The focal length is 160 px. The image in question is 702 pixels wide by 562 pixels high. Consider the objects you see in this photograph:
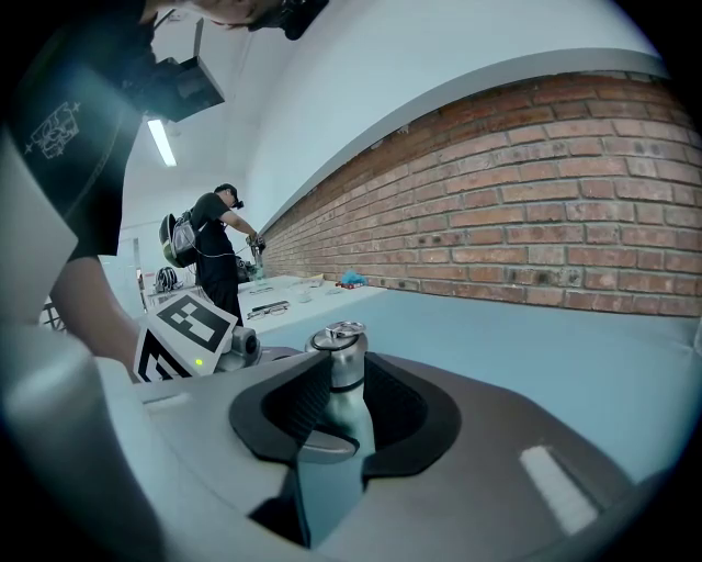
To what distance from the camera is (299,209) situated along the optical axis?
53.07 inches

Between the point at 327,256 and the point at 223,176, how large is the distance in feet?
12.617

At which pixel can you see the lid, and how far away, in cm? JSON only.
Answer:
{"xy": [338, 348], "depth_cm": 11.8}

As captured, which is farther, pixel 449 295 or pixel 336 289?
pixel 336 289

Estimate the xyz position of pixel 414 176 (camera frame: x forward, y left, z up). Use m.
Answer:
(0.549, -0.240, 0.386)

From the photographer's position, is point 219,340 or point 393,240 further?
point 393,240

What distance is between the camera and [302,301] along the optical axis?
2.296 ft

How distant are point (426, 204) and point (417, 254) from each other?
0.188 meters

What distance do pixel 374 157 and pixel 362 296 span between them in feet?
2.094

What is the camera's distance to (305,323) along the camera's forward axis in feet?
1.587

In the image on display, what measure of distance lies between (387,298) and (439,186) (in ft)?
1.477

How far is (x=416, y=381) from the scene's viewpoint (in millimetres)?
71

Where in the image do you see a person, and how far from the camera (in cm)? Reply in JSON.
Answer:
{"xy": [215, 248], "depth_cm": 94.7}

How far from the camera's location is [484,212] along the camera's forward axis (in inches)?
15.73

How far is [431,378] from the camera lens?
0.072m

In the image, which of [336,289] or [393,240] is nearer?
[393,240]

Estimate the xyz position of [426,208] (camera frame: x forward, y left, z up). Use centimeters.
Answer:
(54.6, -27.4, 25.4)

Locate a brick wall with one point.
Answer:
(570, 198)

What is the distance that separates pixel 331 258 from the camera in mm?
1094

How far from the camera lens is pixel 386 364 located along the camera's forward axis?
87 millimetres
